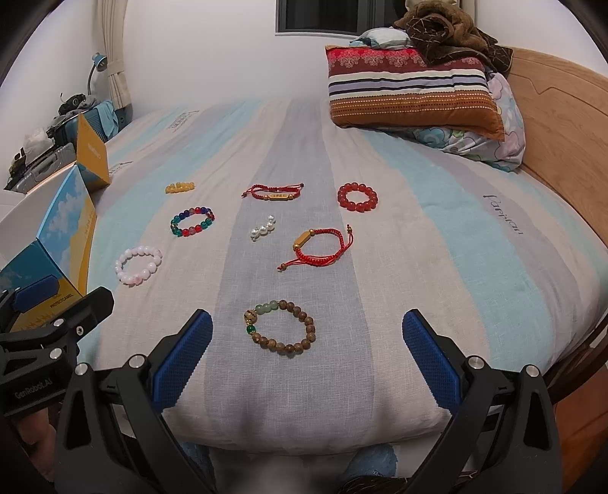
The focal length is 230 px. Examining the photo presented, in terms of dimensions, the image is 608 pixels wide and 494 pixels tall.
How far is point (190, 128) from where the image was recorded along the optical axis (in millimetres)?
801

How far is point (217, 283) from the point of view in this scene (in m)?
0.235

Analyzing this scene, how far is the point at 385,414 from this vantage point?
0.148 m

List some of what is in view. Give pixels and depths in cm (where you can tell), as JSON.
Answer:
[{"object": "wooden bead bracelet", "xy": [281, 326]}, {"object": "bed", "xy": [437, 212], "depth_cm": 34.7}]

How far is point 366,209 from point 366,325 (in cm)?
19.3

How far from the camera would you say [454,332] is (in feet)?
0.638

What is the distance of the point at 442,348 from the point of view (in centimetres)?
7.3

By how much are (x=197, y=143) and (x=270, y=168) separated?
383 millimetres

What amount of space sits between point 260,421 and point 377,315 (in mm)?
144

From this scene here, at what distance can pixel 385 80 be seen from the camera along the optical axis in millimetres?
656

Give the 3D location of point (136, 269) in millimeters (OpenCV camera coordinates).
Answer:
(-221, 28, 238)

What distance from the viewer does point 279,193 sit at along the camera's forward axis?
367mm

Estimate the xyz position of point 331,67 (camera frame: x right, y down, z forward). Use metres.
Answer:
(0.085, -0.731, 0.740)

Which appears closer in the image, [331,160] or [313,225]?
[313,225]

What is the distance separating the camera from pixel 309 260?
0.854ft

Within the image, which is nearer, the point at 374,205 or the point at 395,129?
the point at 374,205

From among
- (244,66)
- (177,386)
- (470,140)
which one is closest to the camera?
(177,386)

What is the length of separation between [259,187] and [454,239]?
316 millimetres
